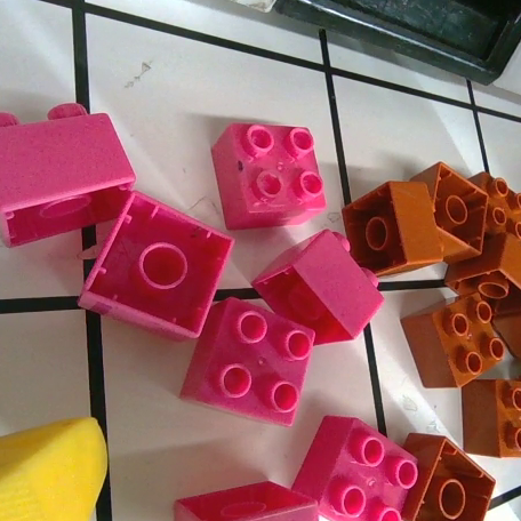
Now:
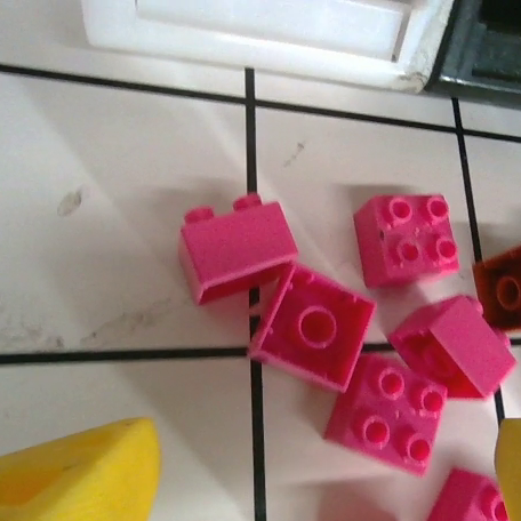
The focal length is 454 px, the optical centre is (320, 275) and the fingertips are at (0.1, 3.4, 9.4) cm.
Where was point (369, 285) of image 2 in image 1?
[230, 226]
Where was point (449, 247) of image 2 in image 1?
[315, 182]
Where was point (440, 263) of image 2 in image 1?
[305, 199]
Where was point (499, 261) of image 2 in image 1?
[367, 201]
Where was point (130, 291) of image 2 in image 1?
out of view
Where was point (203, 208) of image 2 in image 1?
[4, 114]
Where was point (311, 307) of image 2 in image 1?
[156, 244]
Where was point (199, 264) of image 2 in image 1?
out of view
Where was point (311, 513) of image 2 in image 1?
[166, 482]
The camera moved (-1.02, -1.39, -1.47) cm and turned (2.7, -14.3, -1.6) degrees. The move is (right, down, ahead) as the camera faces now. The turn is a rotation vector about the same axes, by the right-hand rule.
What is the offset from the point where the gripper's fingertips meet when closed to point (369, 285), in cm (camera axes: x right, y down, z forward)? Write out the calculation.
In image 1: (230, 226)
Lens distortion: small
With the camera's turn undone = (230, 226) rotated by (-2.7, 14.3, 1.6) degrees = (346, 247)
Shift in y = 247 - 285 = -38 px
Pixels from centre = 247 - 275 = -28 px
Depth = (focal length * move down - pixels from centre * move ahead) / shift = (454 * (-1.39) - (-28) * (-1.47)) / (-38) = (-631.06 - 41.16) / (-38) = -672.22 / (-38) = 17.7 cm
Right of the camera = (x - centre x) * depth / focal length = (369 - 320) * 17.7 / 454 = 1.9 cm
Down from the camera = (y - centre y) * depth / focal length = (285 - 275) * 17.7 / 454 = 0.4 cm
From the fingertips = (right, down, depth) - fingertips = (1.9, 0.4, 17.7) - (0.1, 3.4, 9.4) = (1.8, -3.0, 8.3) cm
Between the fingers? no
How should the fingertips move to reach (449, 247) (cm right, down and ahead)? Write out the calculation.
In image 1: (315, 182)
Lens distortion: small
With the camera's turn undone = (315, 182) rotated by (-2.7, 14.3, 1.6) degrees = (432, 203)
Shift in y = 203 - 247 = -44 px
Pixels from centre = 203 - 275 = -72 px
Depth = (focal length * move down - pixels from centre * move ahead) / shift = (454 * (-1.39) - (-72) * (-1.47)) / (-44) = (-631.06 - 105.84) / (-44) = -736.9 / (-44) = 16.7 cm
Right of the camera = (x - centre x) * depth / focal length = (449 - 320) * 16.7 / 454 = 4.7 cm
Down from the camera = (y - centre y) * depth / focal length = (247 - 275) * 16.7 / 454 = -1.0 cm
From the fingertips = (right, down, depth) - fingertips = (4.7, -1.0, 16.7) - (0.1, 3.4, 9.4) = (4.6, -4.4, 7.3) cm
Between the fingers? no
